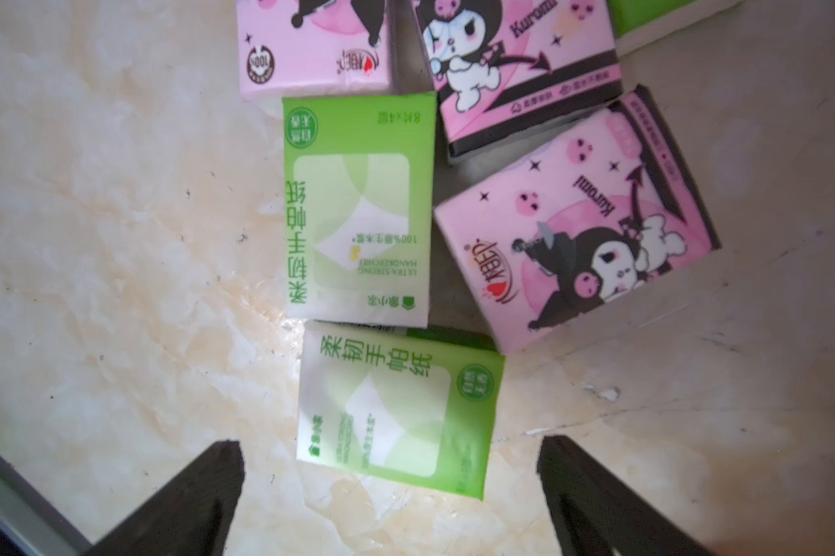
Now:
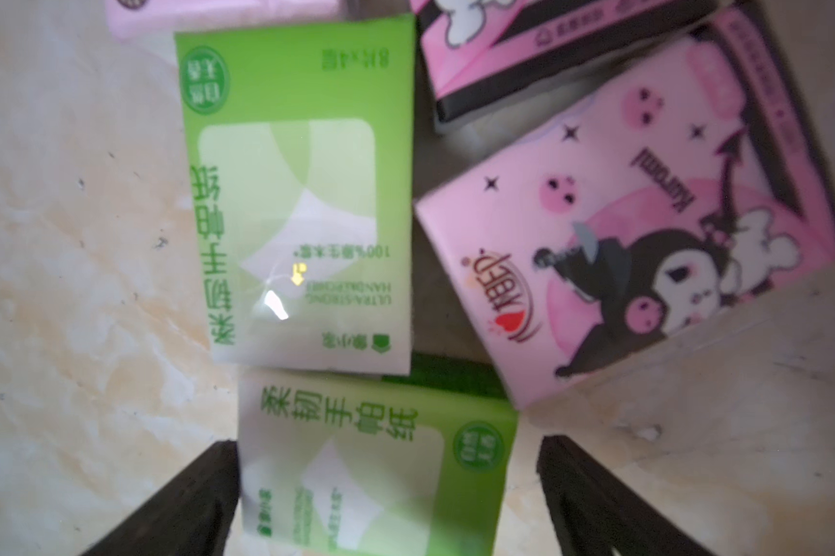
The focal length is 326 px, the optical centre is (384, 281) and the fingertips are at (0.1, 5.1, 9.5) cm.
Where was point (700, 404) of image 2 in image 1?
[648, 370]
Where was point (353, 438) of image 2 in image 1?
[385, 374]
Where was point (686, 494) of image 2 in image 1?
[643, 446]
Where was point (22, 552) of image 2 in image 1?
[96, 495]
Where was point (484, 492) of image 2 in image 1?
[479, 418]
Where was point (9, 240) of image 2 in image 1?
[127, 234]
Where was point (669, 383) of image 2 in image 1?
[624, 353]
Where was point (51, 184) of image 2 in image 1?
[165, 193]
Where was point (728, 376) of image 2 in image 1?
[668, 347]
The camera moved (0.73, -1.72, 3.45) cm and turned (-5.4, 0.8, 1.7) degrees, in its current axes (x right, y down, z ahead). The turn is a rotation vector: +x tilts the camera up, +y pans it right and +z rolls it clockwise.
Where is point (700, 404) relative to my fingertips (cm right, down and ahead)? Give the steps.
Same point in image 1: (648, 370)
Lens distortion: small
Corrected for the turn = (648, 370) rotated by (5.4, -0.8, -1.7) degrees = (637, 329)
Disparity in y = 329 - 404 = -75 px
Pixels from centre = 329 - 281 = 48 px
Depth = (focal length · move down - pixels from centre · move ahead) / disparity = (326 · (-1.72) - 48 · 3.45) / (-75) = (-560.72 - 165.6) / (-75) = -726.32 / (-75) = 9.7 cm
Right of the camera ≈ 9.4 cm
Down from the camera ≈ 3.4 cm
Offset = (right, down, depth) - fingertips = (9.4, 3.4, 9.7) - (0.1, 5.1, 9.5) = (9.3, -1.7, 0.2) cm
Would the fingertips close on that exact spot? no
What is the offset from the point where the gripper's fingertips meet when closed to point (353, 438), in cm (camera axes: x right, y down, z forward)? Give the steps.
Same point in image 1: (385, 374)
Lens distortion: small
Corrected for the turn = (385, 374) rotated by (5.4, -0.8, -1.7) degrees = (383, 342)
Disparity in y = 342 - 438 = -96 px
Pixels from centre = 342 - 281 = 61 px
Depth = (focal length · move down - pixels from centre · move ahead) / disparity = (326 · (-1.72) - 61 · 3.45) / (-96) = (-560.72 - 210.45) / (-96) = -771.17 / (-96) = 8.0 cm
Right of the camera ≈ -0.8 cm
Down from the camera ≈ 3.6 cm
Offset = (right, down, depth) - fingertips = (-0.8, 3.6, 8.0) - (0.1, 5.1, 9.5) = (-0.9, -1.5, -1.5) cm
Would the fingertips close on that exact spot? no
